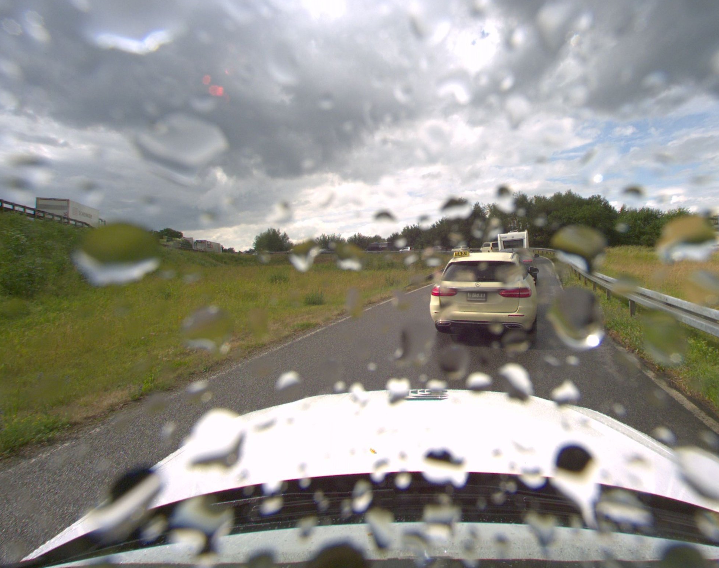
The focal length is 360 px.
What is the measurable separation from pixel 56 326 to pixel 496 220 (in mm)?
66456

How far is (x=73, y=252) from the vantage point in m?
25.5

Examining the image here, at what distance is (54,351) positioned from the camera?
7376 mm

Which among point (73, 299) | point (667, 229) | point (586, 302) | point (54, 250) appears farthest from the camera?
point (667, 229)

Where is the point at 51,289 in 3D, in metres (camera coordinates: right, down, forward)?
(-10.18, 0.11, 13.99)

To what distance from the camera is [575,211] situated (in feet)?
190

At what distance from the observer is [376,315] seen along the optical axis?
8801mm

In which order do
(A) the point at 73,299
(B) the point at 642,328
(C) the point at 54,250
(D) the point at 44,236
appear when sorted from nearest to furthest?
(B) the point at 642,328, (A) the point at 73,299, (C) the point at 54,250, (D) the point at 44,236

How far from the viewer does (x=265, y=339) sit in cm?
705

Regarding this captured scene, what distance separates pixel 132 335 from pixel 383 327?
5.03 metres

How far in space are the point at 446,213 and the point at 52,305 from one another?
70.2 m

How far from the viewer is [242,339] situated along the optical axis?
7.48 metres

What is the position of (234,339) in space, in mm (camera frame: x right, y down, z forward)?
(-2388, 1053, 7758)

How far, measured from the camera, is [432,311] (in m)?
5.66

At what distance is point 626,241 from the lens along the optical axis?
54.2 meters

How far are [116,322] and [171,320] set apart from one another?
3.32ft

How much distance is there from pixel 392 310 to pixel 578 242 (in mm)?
62211

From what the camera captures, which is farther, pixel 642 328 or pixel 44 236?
pixel 44 236

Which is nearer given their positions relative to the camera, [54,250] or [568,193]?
[54,250]

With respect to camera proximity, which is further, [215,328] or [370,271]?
[370,271]

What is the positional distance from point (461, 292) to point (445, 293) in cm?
36

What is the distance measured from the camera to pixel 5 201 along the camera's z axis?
30.0 metres

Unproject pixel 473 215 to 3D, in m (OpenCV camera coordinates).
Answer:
(24.95, -14.52, 73.45)
